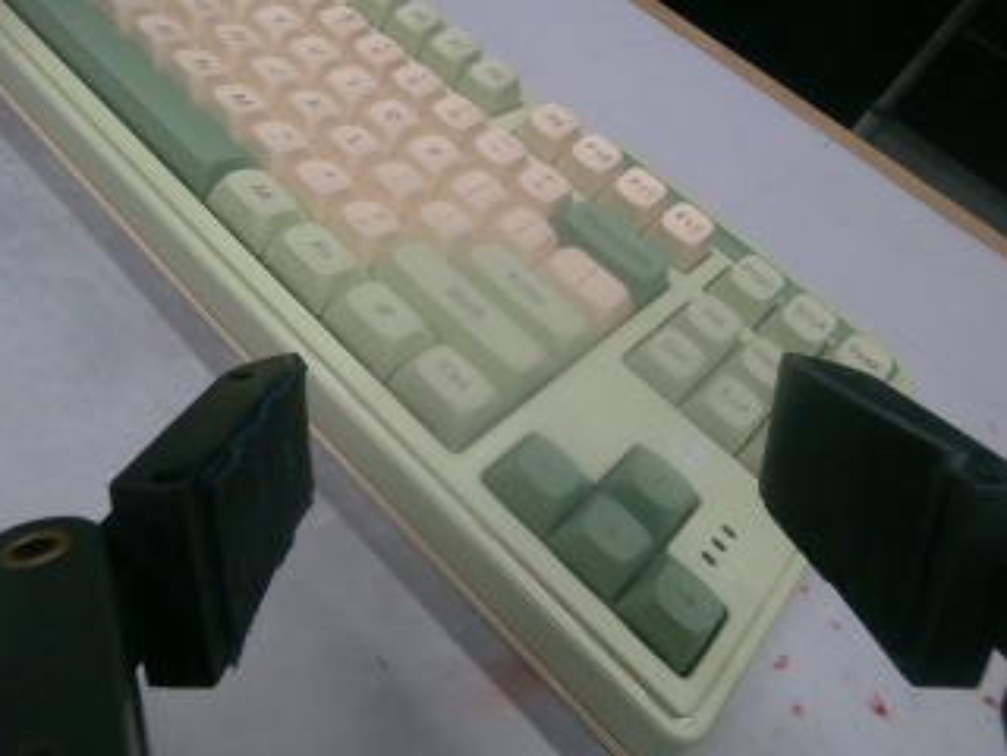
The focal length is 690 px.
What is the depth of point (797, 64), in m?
1.534
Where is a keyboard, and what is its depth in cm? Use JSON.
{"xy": [413, 231], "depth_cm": 18.6}
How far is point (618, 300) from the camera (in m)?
0.186
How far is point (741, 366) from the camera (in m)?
0.185
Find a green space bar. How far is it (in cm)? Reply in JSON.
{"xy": [190, 143], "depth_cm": 17.7}
